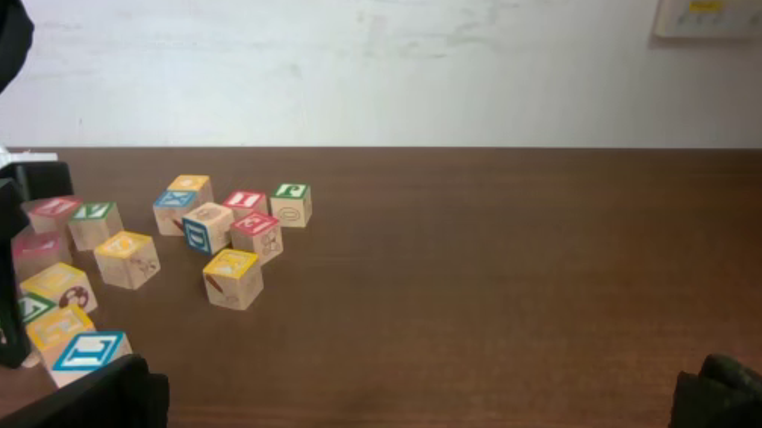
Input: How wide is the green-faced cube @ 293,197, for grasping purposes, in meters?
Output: About 0.035m.
